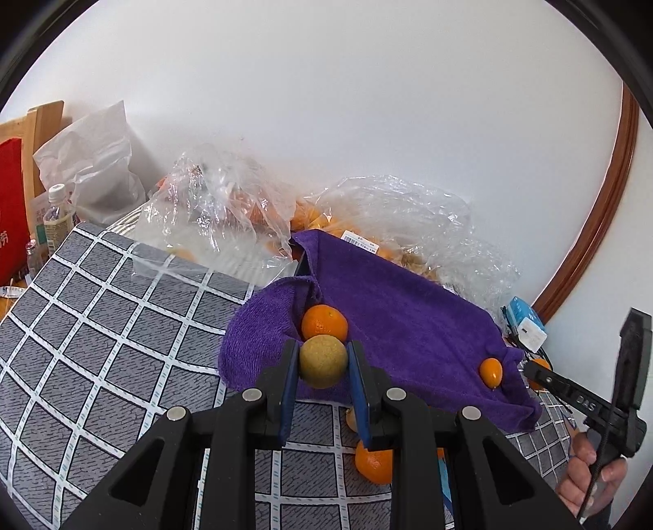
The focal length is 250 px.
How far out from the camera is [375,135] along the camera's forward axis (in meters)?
0.375

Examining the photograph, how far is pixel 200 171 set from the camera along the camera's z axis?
262 millimetres

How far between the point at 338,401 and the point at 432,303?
24.3 centimetres

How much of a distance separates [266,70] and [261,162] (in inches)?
7.02

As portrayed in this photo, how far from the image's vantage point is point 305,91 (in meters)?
0.333

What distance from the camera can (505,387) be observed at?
0.855ft

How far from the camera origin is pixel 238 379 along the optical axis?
0.501 ft

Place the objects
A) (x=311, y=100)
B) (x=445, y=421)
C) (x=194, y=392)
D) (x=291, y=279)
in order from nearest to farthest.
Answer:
1. (x=445, y=421)
2. (x=194, y=392)
3. (x=291, y=279)
4. (x=311, y=100)

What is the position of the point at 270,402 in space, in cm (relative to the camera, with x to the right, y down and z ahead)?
(-1.7, 3.9, 7.3)

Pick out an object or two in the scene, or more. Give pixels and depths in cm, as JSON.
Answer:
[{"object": "small oval kumquat", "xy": [490, 371], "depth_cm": 25.6}, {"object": "yellow-green round fruit", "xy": [323, 361], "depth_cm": 10.5}, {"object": "orange mandarin", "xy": [324, 322], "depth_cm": 20.2}, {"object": "purple towel", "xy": [400, 310], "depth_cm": 32.2}]

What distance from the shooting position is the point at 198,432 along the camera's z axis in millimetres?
61

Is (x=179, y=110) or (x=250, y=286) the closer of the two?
(x=250, y=286)

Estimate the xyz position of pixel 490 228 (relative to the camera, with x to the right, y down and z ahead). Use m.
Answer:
(0.369, -0.119, 0.460)

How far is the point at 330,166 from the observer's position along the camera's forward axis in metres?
0.406

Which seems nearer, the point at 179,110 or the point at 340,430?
the point at 340,430

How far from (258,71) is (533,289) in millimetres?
854

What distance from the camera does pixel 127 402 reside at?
0.107 m

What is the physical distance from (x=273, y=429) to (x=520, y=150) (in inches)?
24.35
